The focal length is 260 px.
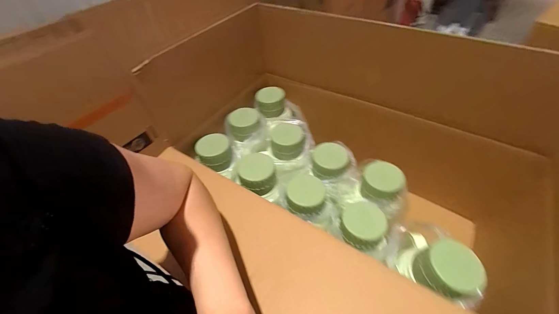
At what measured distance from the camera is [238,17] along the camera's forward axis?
2.193 ft

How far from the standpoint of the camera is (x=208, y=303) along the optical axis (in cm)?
29.6

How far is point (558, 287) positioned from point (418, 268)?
19.9 centimetres

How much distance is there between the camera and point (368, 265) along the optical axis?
17.13 inches

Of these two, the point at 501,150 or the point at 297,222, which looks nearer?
the point at 297,222

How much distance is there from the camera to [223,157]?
680 millimetres

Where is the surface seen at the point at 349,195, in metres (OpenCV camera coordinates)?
(0.179, 0.099, 0.653)

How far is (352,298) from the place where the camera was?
0.408 metres

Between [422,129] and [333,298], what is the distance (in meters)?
0.632

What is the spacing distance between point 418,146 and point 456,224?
27.5 centimetres

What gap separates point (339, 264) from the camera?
1.456ft

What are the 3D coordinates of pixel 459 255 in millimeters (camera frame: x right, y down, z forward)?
(304, 167, 434)

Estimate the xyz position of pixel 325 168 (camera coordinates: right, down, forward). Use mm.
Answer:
(119, 29, 654)

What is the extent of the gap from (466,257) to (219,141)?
586 millimetres

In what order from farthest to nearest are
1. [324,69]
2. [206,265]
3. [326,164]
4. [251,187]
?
[324,69]
[326,164]
[251,187]
[206,265]

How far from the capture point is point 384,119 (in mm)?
870

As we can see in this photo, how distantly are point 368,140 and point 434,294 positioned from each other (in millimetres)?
636

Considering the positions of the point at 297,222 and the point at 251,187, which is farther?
the point at 251,187

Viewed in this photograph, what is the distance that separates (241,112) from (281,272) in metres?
0.495

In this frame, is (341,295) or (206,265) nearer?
(206,265)

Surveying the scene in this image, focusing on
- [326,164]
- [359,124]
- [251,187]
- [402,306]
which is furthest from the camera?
[359,124]

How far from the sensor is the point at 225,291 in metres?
0.305

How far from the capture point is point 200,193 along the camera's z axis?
1.234ft
